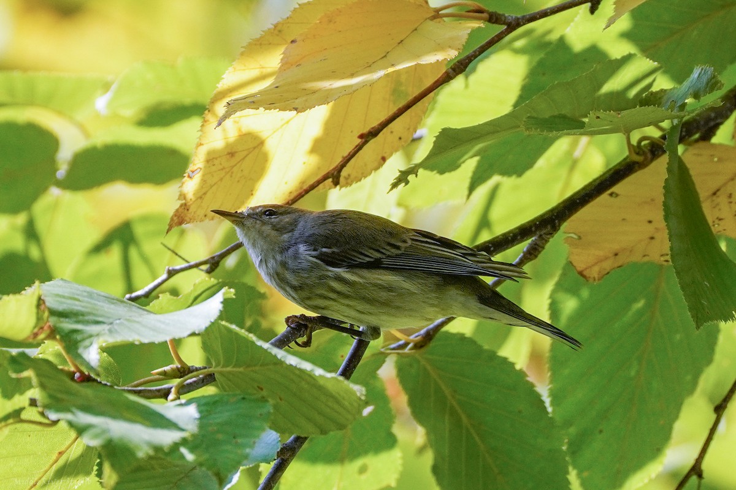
The depth of the spot at (x=314, y=176) is 33.0 cm.
The depth of the warbler at (x=376, y=269) is 39.6 cm.
The depth of the spot at (x=232, y=200) is 32.2 cm.
The depth of the spot at (x=500, y=365) is 32.8 cm.
The depth of the spot at (x=574, y=326) is 34.2 cm.
